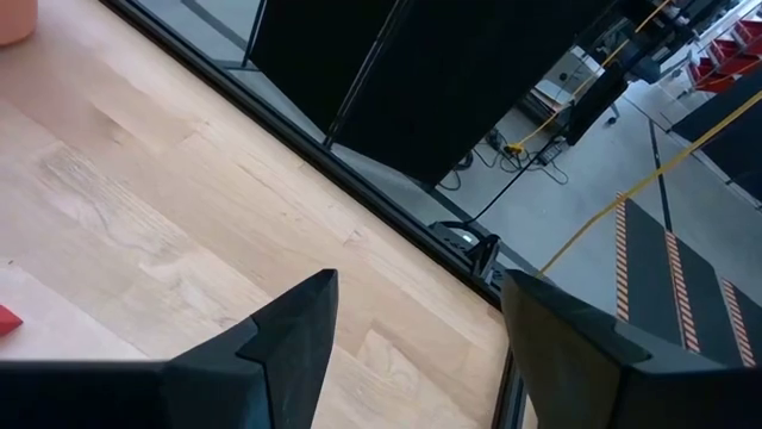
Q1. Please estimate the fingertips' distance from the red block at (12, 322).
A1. Roughly 290 mm.

